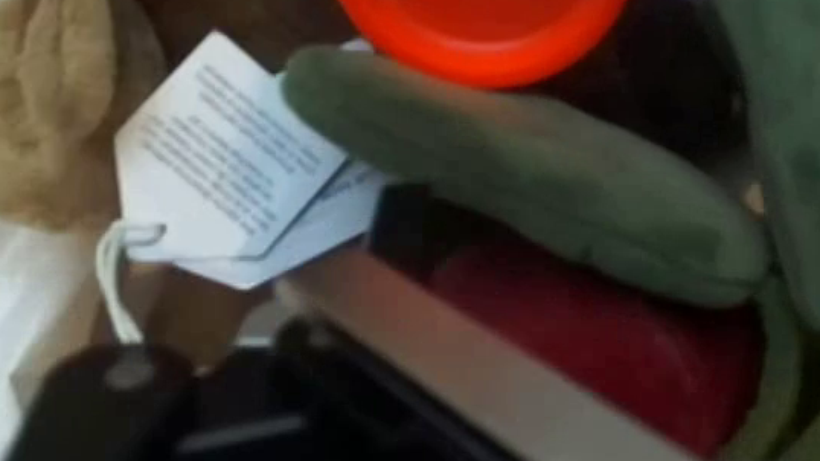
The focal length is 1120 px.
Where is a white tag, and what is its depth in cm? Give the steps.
Position in the image: (224, 164)
Endpoints: (140, 109), (276, 235)
Size in the image = √((276 - 140)² + (235 - 109)²) = 185 px
Physical size ≈ 3.2 cm
Depth = focal length · physical size / size in the image = 1120 · 3.2 / 185 = 19.4 cm
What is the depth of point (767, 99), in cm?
16.1
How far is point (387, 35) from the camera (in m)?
0.182
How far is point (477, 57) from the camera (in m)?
0.184
